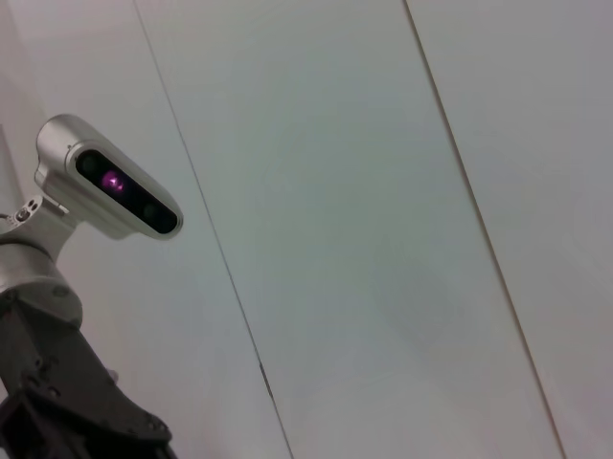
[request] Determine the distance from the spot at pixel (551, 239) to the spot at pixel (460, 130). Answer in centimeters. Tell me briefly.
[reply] roughly 10.2 cm
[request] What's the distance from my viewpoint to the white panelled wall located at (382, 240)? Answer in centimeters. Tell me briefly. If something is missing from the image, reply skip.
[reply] About 50.9 cm.
